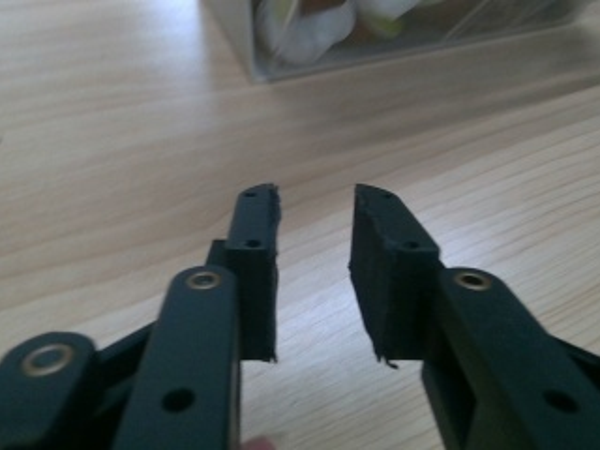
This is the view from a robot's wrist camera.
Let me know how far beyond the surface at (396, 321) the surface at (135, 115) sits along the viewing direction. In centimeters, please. 13.1
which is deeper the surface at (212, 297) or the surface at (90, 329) surface at (90, 329)
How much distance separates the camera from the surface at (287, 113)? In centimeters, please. 22.4
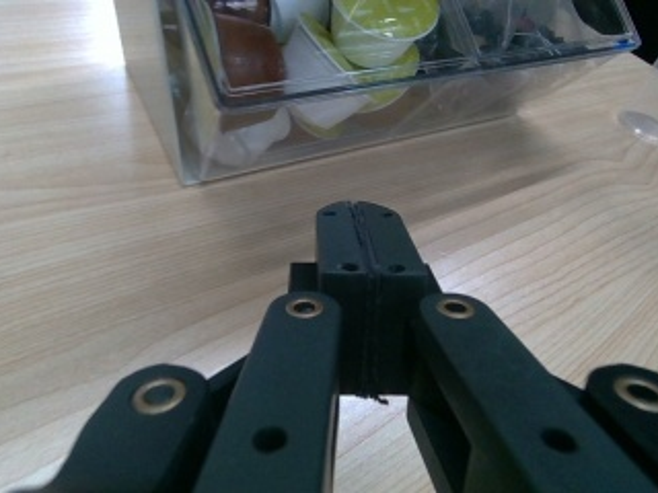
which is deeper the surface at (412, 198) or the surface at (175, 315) surface at (412, 198)
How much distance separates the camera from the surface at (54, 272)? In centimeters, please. 19.2
